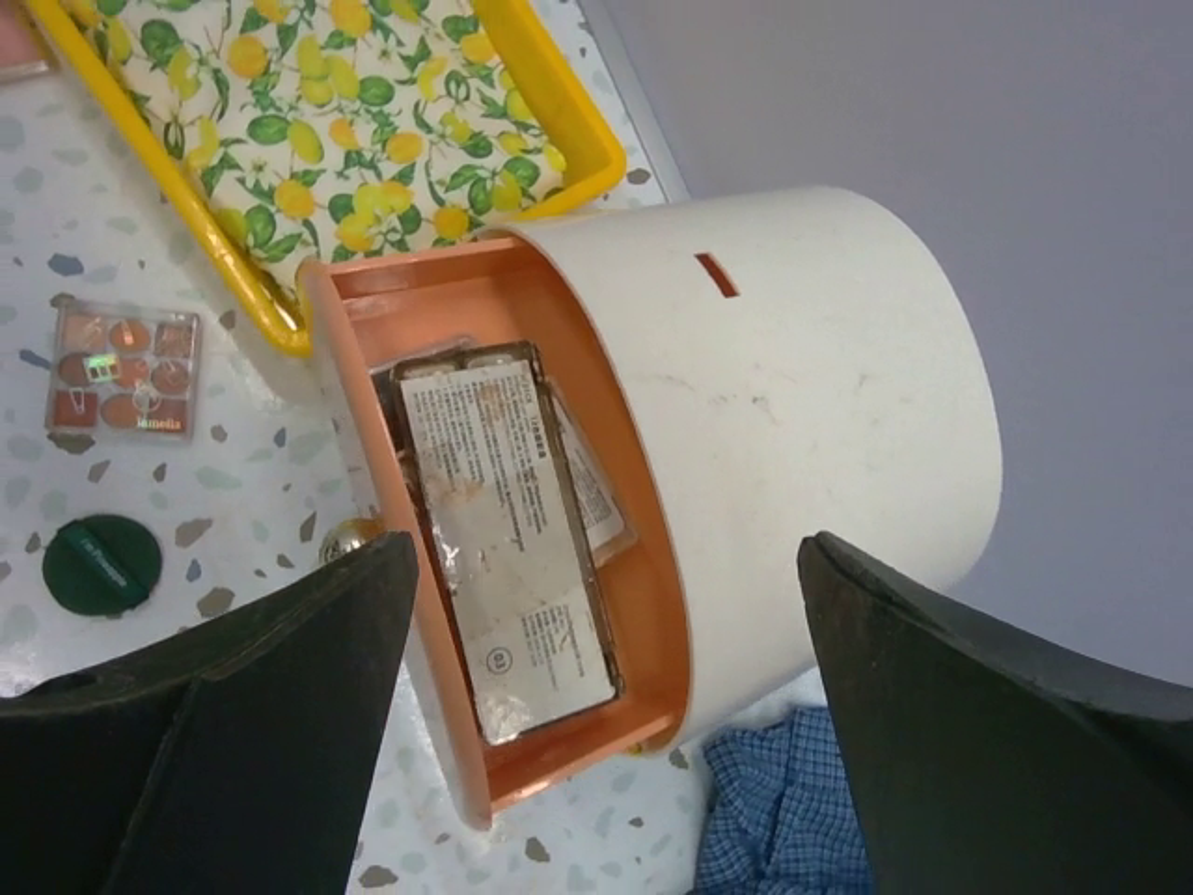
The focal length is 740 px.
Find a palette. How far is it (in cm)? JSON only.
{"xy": [125, 362], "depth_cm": 38.4}
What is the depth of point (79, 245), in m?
0.393
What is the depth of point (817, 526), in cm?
25.4
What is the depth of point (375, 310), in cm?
27.1
